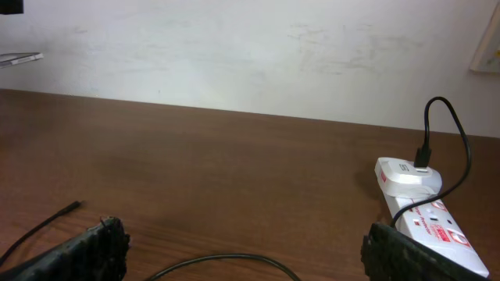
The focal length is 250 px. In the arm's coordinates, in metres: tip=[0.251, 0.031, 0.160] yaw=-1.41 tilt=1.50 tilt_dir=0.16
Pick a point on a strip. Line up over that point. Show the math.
Strip: at (426, 218)
Spot straight below the gripper: below the picture
Error right in the picture ≈ 0.216 m
Error up in the picture ≈ 0.155 m
Picture right, in the arm's axes = (cos(yaw), sin(yaw)) = (cos(-1.41), sin(-1.41)) = (0.160, -0.987)
Picture up, in the arm's axes = (-sin(yaw), cos(yaw)) = (0.987, 0.160)
Move = error right * picture right + error up * picture up = 0.216 * (0.160, -0.987) + 0.155 * (0.987, 0.160) = (0.188, -0.188) m
New position = tip + move = (0.251, 0.031) + (0.188, -0.188) = (0.439, -0.157) m
Length of the move = sqrt(0.188^2 + (-0.188)^2) = 0.266 m
Lined up to begin with (within 0.02 m)? 0.266 >= 0.02, so no
